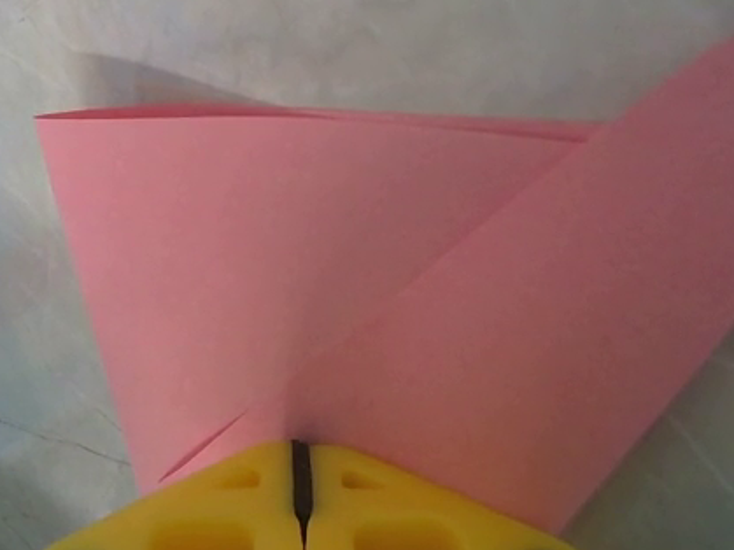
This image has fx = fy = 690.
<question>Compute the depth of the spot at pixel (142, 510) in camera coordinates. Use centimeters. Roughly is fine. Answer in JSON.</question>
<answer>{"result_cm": 7}</answer>
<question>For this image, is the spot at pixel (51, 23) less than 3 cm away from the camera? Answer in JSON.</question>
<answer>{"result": false}</answer>
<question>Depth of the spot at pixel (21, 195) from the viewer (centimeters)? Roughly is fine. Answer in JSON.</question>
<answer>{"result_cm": 10}</answer>
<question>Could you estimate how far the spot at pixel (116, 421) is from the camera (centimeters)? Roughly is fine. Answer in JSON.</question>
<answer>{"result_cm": 12}</answer>
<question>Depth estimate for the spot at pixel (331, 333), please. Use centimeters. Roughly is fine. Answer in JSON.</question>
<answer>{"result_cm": 8}</answer>
